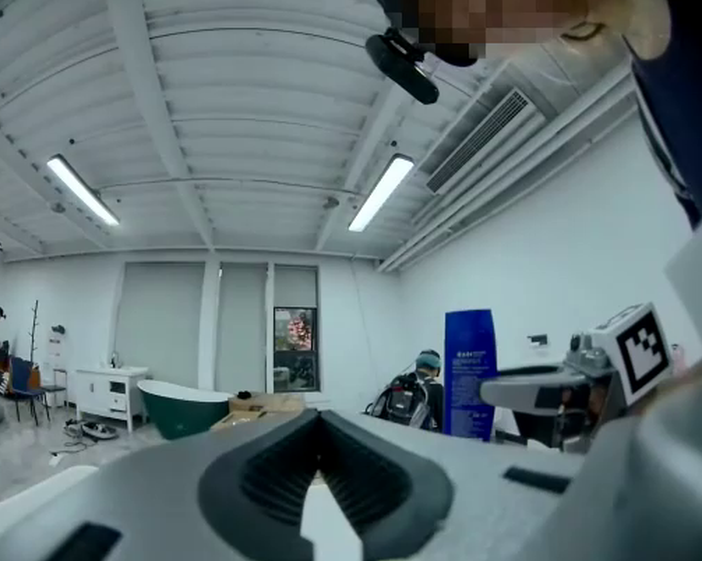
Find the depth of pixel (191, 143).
1.43 m
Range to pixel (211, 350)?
2.46 m
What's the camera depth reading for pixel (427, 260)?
3.18 m
